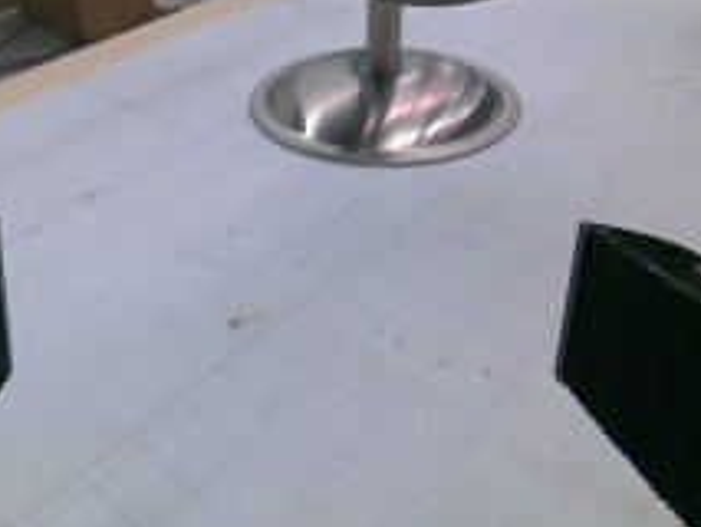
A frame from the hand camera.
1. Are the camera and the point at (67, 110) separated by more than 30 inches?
no
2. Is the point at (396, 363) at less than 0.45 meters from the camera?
yes
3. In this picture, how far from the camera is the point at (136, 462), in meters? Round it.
0.21
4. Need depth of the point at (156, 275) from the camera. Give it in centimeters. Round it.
28
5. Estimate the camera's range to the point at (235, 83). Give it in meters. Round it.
0.44
